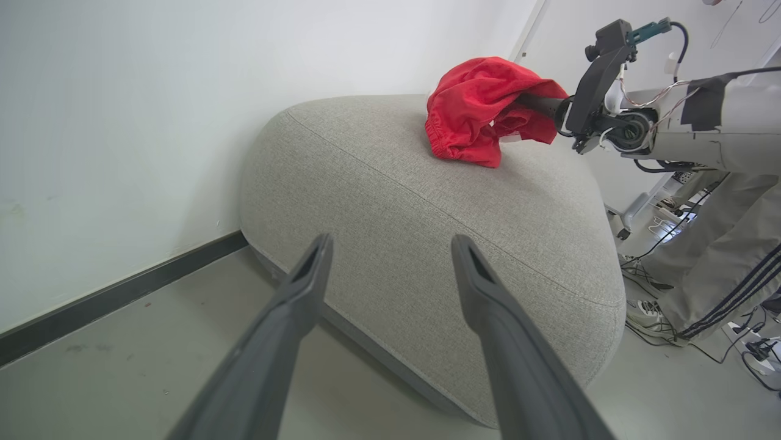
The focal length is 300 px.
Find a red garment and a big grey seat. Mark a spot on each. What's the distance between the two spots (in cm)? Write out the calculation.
Red garment: pixel (476, 110), depth ≈ 37.1 cm
Big grey seat: pixel (427, 201), depth ≈ 35.8 cm
Difference across the image ≈ 13.3 cm
Depth difference = 37.1 − 35.8 = 1.3 cm
Straight-line distance = √(difference across the image² + depth difference²) = √(13.3² + 1.3²) = 13.4 cm
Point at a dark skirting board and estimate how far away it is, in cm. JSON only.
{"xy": [122, 293], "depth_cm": 42.7}
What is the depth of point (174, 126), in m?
0.367
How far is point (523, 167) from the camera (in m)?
0.484
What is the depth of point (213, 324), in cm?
47.4
